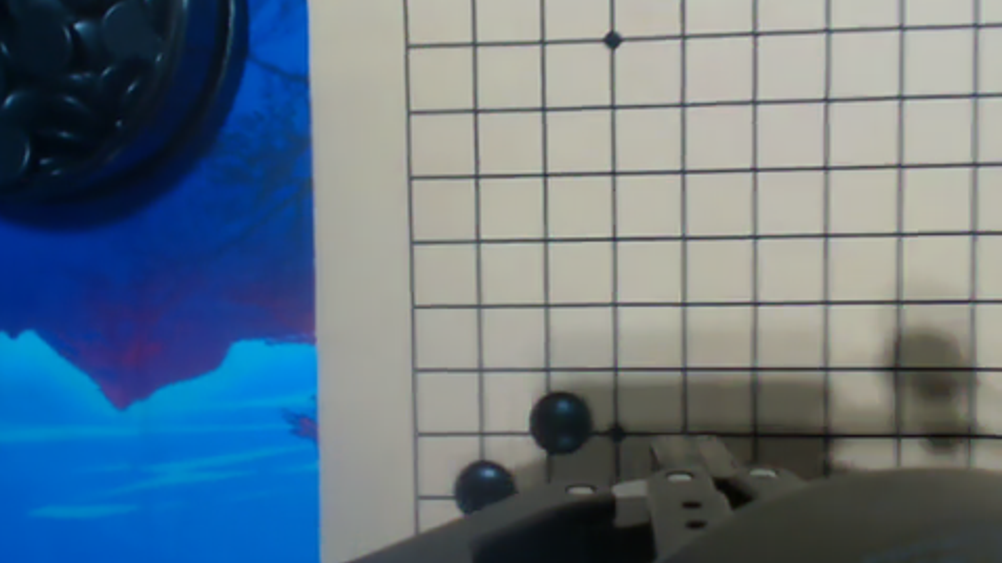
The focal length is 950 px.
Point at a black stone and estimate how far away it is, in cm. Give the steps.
Position in the image: (484, 486)
Edge pixels: (454, 496), (510, 472)
Size in pixels = sqrt((510 - 454)^2 + (496 - 472)^2) = 61 px
Actual size: about 2.2 cm
Distance from the camera = focal length * actual size / size in pixels = 950 * 2.2 / 61 = 34.3 cm
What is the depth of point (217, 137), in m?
0.337
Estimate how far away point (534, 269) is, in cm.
33.0
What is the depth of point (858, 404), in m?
0.324
